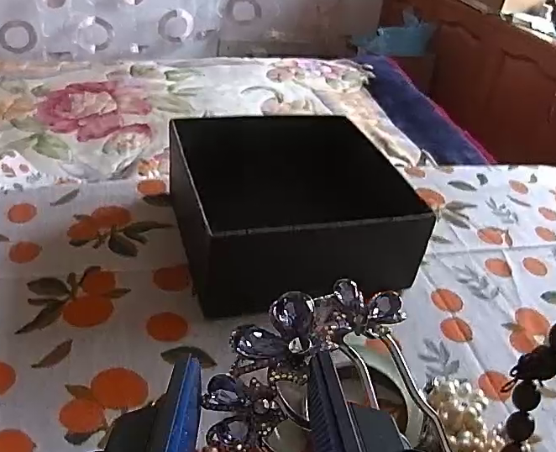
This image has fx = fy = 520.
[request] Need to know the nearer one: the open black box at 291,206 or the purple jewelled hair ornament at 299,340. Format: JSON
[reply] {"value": "purple jewelled hair ornament"}
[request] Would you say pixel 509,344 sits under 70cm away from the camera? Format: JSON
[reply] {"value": true}
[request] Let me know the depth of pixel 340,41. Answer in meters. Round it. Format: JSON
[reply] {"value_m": 2.19}
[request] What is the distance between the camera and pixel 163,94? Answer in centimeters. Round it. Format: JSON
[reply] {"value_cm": 117}
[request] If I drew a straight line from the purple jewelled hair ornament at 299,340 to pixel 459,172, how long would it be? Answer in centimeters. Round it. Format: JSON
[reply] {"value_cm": 36}
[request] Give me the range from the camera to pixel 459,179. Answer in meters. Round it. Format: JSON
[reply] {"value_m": 0.43}
